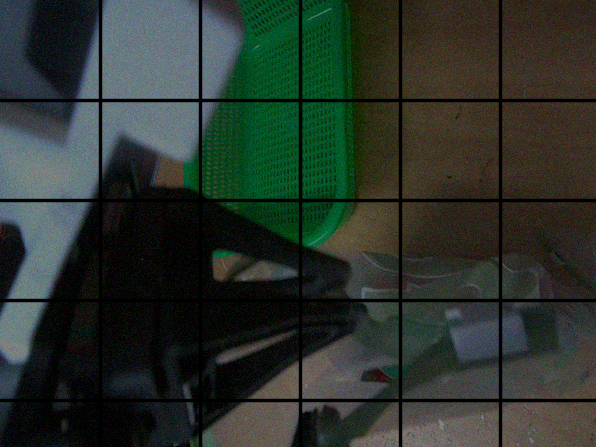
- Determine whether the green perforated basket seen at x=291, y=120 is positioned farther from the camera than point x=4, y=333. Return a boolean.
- true
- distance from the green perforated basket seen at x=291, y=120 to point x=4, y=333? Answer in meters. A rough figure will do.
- approximately 0.48 m
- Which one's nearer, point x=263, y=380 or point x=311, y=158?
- point x=263, y=380
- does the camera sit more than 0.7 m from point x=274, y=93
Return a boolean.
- false
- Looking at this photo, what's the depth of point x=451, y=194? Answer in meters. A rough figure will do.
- approximately 0.38 m
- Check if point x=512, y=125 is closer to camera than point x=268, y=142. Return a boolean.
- true
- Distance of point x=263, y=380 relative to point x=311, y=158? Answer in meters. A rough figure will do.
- approximately 0.39 m
